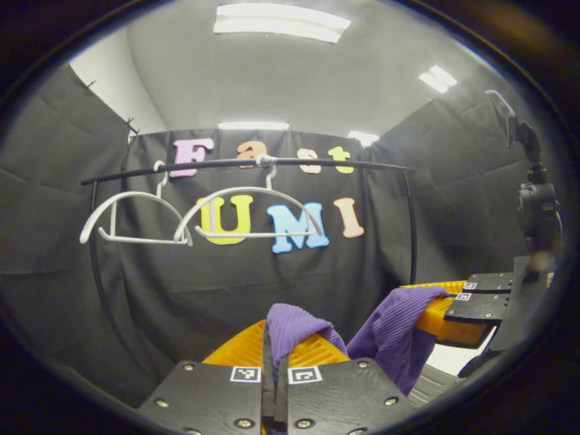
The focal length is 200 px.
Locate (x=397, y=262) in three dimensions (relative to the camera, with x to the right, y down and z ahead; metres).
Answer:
(0.719, 0.331, 1.111)

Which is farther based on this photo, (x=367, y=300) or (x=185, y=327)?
(x=367, y=300)

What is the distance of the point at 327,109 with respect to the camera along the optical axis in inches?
93.12

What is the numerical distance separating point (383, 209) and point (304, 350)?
4.243 ft

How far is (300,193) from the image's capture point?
1.095m

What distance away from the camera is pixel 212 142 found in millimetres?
1107

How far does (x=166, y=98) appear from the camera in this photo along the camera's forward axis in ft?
5.310

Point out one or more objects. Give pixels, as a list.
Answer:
- purple garment (391, 341)

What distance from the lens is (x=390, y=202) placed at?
124.4 cm

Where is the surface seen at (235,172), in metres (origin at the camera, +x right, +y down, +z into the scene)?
(-0.321, -0.310, 1.100)

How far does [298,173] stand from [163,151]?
35.16 inches

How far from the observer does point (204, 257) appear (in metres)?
0.858

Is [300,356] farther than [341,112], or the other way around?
[341,112]

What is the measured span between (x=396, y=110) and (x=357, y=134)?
3.106 ft

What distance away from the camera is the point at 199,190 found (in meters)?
1.004

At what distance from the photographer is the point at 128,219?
795 millimetres

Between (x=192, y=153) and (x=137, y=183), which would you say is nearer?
(x=137, y=183)

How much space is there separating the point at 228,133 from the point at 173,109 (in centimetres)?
169.8
